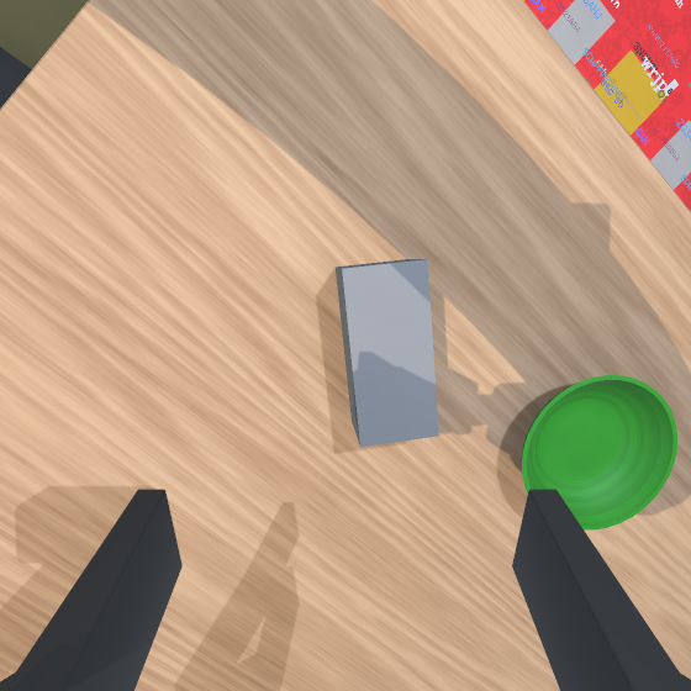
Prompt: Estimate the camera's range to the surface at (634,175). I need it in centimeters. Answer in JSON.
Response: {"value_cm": 27.5}

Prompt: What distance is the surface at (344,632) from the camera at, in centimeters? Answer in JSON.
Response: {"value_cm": 31.6}

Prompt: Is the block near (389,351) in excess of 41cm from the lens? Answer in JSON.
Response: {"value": false}

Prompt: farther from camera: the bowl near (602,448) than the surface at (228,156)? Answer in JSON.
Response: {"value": true}

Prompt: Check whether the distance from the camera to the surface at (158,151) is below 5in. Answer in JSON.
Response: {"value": false}

